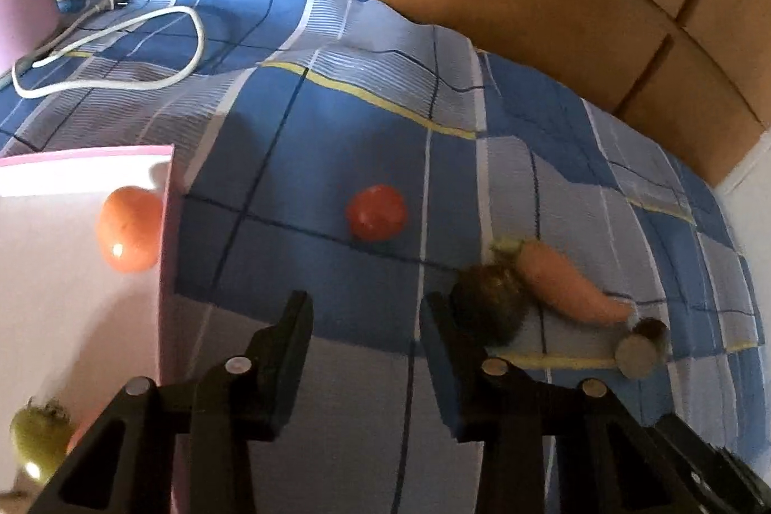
Input: If you measured from the camera, would the pink tray or the dark round fruit at [488, 304] be closer? Reply in plain English.
Output: The pink tray, by the look of it.
Input: Estimate the red tomato's real width, not how big it looks in the image. Reply in plain English.
Output: I'd say 31mm.
Input: Which is nearer to us in this shot, the orange fruit at [128, 229] or the carrot? Reply in plain English.
Output: The orange fruit is closer to the camera.
